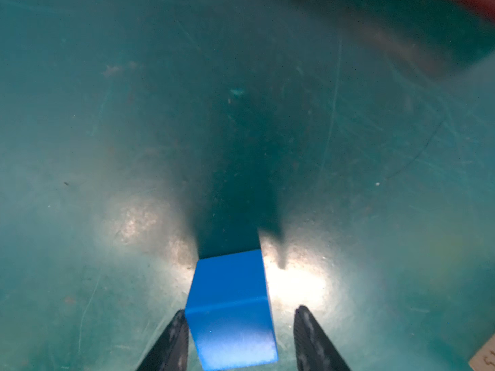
Question: need to line up on the dark blue cube seen at (231, 309), how much each way
Use centimetres.
Answer: Left 0.2 cm / up 1.5 cm.

Question: What's the depth to the dark blue cube seen at (231, 309) in centimetres?
Answer: 8.0 cm.

